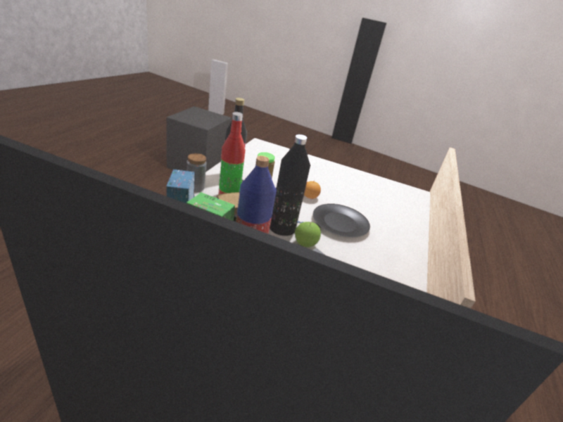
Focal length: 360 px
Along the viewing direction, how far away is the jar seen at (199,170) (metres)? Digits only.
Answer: 1.200
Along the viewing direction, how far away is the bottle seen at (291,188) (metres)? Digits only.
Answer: 1.028
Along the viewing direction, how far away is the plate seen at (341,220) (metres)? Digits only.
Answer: 1.245
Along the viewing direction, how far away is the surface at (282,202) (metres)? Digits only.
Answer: 1.059
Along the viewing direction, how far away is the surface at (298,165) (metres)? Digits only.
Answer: 0.994
